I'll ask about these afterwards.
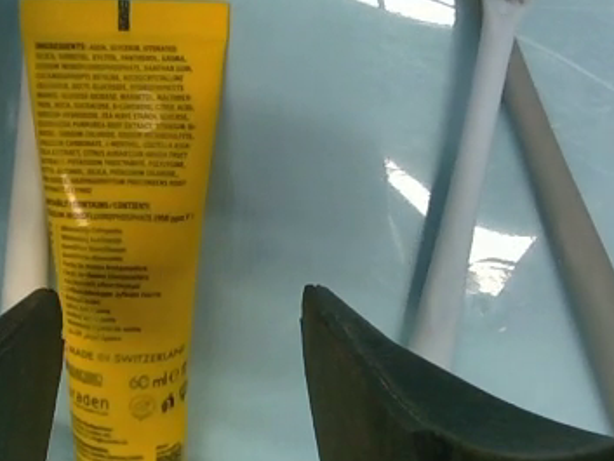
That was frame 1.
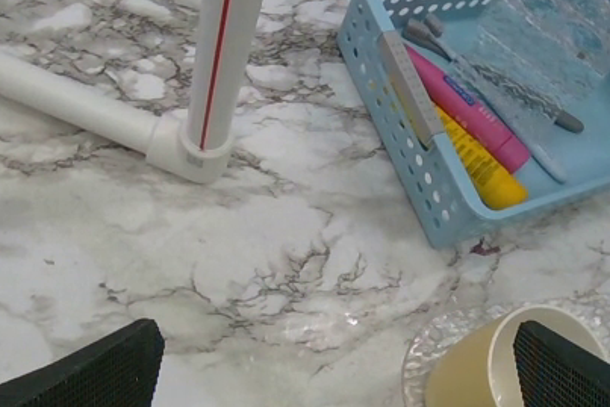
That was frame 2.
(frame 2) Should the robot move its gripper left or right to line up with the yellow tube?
Right.

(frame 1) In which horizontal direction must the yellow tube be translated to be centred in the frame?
Right.

